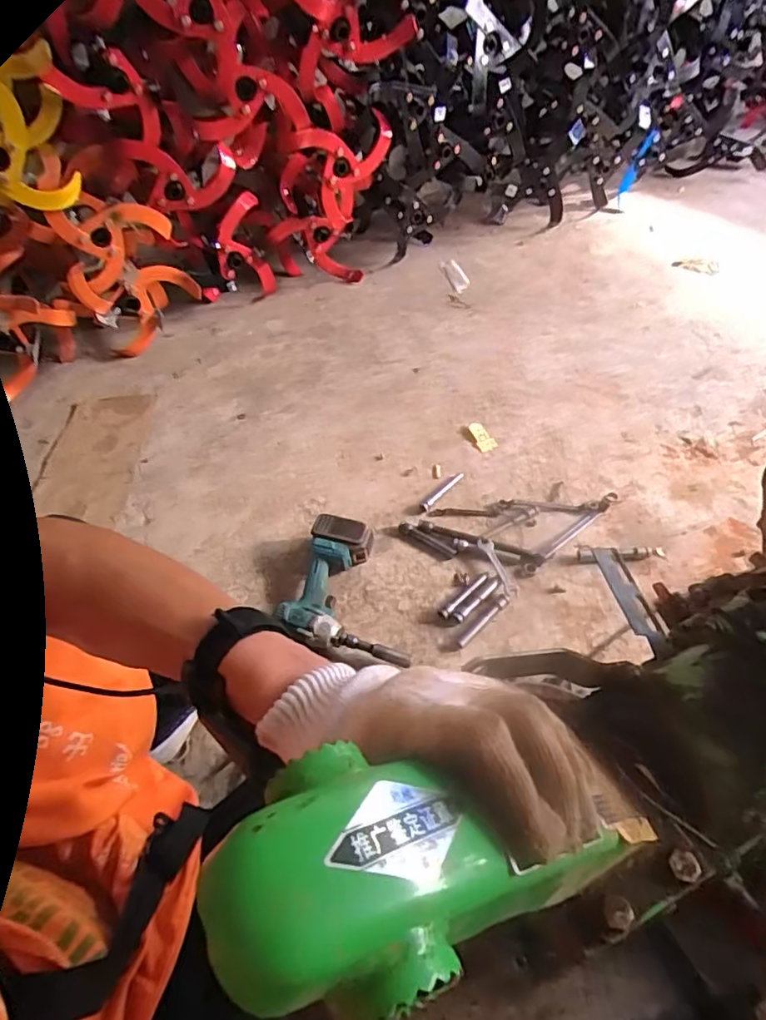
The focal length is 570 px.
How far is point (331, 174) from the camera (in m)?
1.55
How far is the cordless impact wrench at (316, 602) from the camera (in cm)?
108.7
